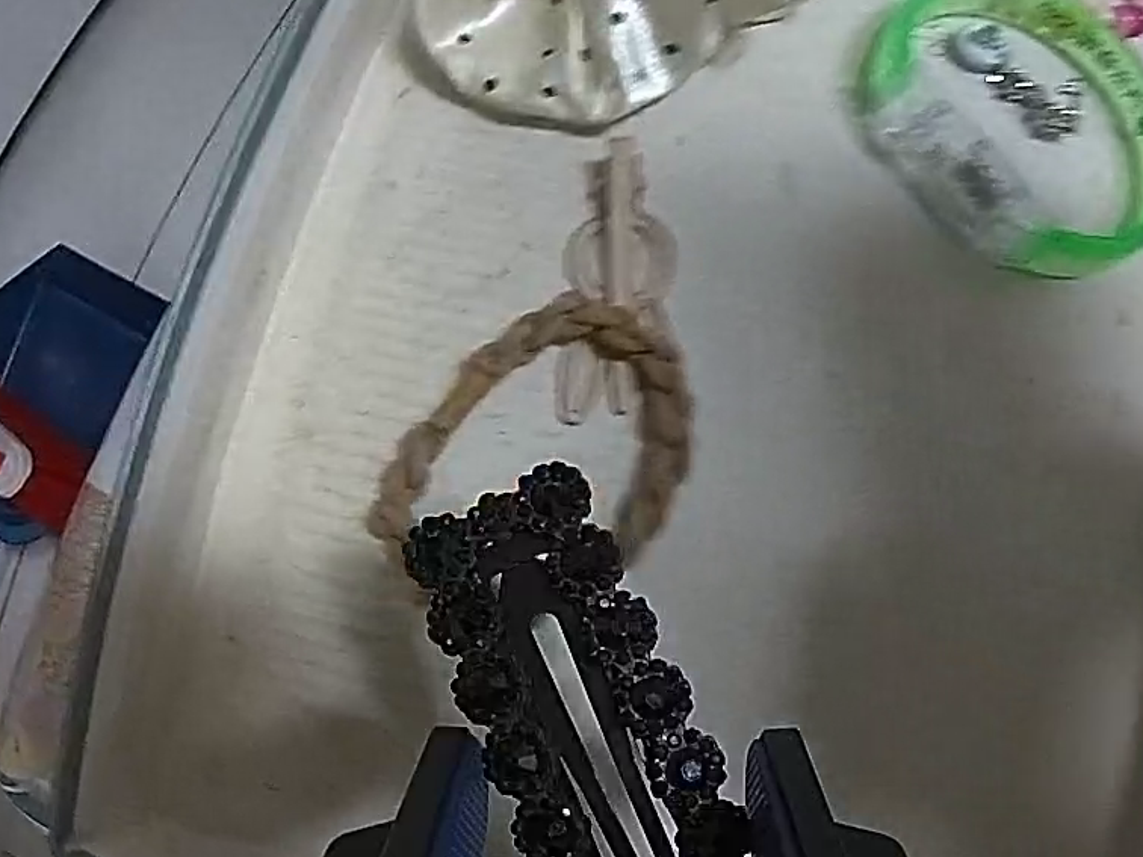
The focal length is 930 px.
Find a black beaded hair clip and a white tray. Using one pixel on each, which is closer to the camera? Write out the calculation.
Black beaded hair clip: pixel (526, 556), depth ≈ 12.4 cm
White tray: pixel (963, 537), depth ≈ 17.1 cm
Depths: 12.4 < 17.1
Closer to the camera: black beaded hair clip
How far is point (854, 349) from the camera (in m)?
0.17
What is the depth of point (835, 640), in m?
0.17
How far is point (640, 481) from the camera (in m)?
0.17
